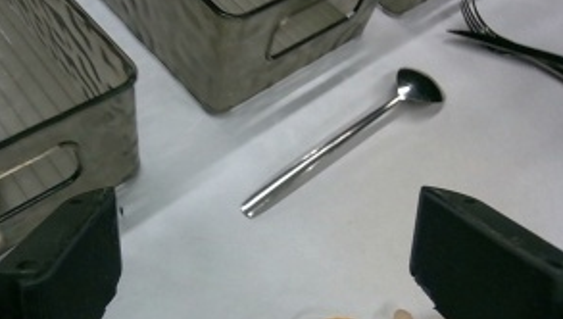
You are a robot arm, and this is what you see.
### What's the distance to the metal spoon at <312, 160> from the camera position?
26 centimeters

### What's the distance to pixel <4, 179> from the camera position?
20 centimeters

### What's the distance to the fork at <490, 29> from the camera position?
37 centimeters

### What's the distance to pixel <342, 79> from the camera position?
30 centimeters

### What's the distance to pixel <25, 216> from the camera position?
17 centimeters

